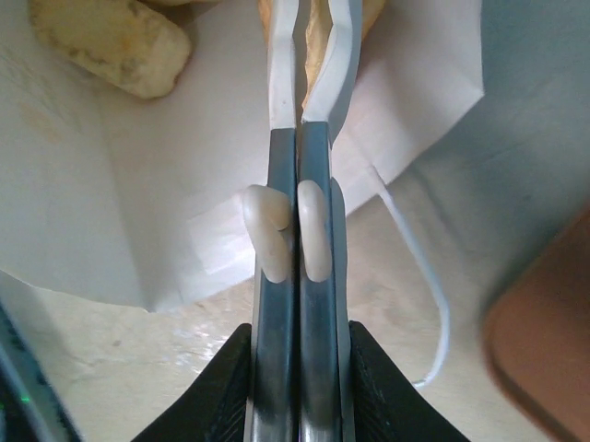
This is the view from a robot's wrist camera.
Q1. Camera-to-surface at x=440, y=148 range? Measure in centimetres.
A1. 22.1

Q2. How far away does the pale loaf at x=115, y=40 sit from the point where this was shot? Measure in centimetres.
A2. 24.2

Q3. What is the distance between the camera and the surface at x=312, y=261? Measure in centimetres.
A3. 8.8

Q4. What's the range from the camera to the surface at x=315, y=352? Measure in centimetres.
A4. 8.2

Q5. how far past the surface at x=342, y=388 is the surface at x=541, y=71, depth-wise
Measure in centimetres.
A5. 13.3

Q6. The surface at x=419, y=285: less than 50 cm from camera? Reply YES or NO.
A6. YES

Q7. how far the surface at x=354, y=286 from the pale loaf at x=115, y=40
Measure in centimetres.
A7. 22.6

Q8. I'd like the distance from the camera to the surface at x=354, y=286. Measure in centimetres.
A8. 21.9

